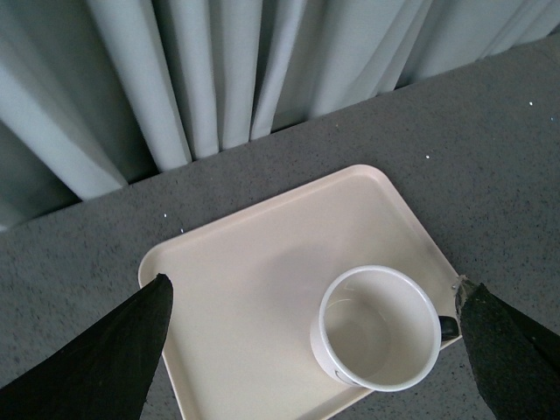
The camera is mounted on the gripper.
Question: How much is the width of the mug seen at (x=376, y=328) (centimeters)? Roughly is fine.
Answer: 9 centimeters

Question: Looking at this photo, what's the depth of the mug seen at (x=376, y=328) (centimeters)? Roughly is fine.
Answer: 35 centimeters

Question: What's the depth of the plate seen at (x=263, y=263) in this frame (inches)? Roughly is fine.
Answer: 15 inches

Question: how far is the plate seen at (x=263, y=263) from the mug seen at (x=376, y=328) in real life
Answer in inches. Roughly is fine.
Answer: 5 inches

